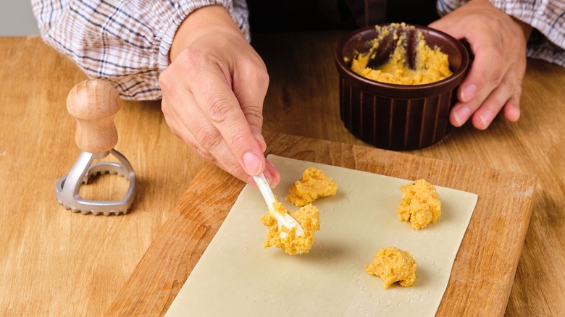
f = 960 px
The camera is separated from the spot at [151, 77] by eight hundred seventeen millimetres.
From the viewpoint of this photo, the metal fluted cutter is seven hundred eight millimetres away.
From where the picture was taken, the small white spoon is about six hundred sixty-two millimetres away.
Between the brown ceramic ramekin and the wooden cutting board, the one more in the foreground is the wooden cutting board.
